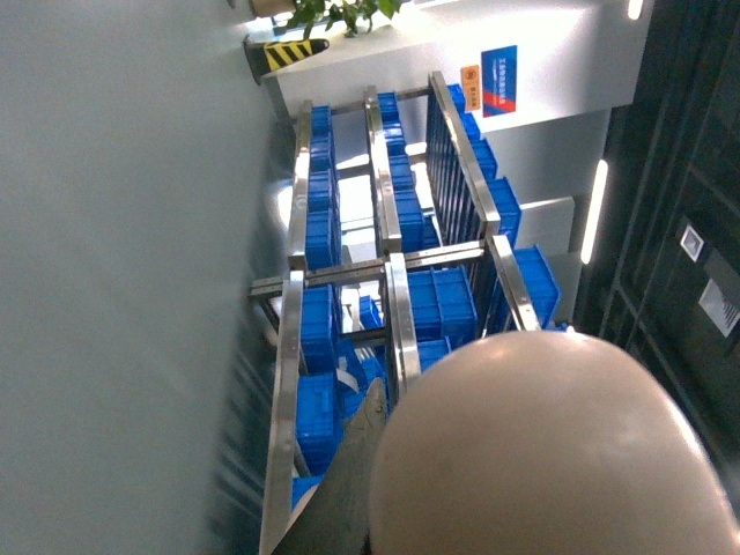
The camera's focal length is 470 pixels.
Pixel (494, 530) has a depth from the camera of 68 millimeters.
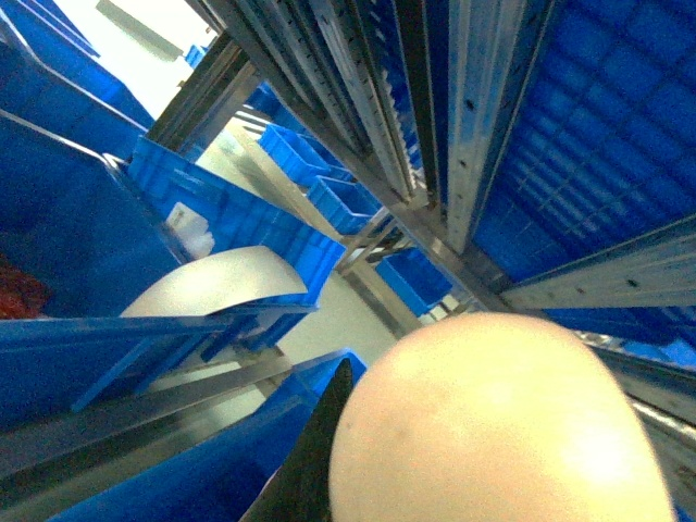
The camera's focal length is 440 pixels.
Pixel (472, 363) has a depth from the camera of 71 millimeters.
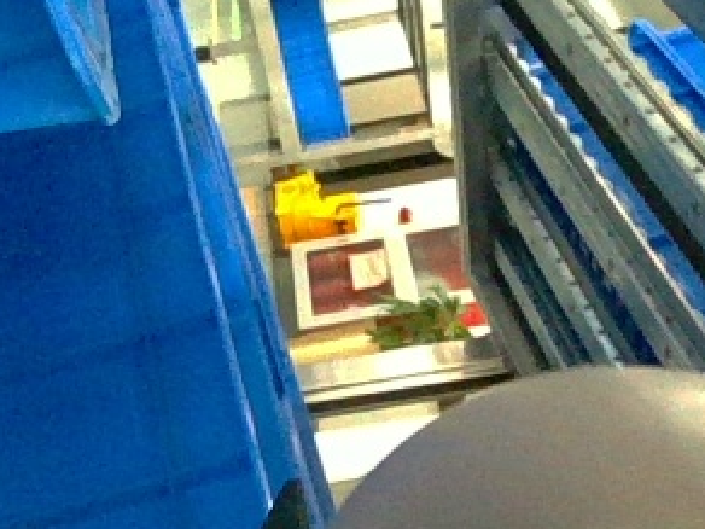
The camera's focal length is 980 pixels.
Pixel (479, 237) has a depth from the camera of 1382 millimeters.
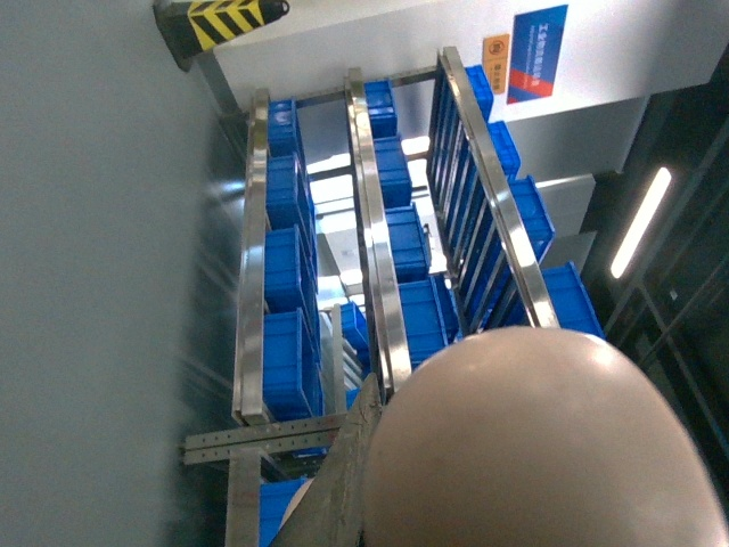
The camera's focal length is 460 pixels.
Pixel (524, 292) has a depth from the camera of 1708 millimeters.
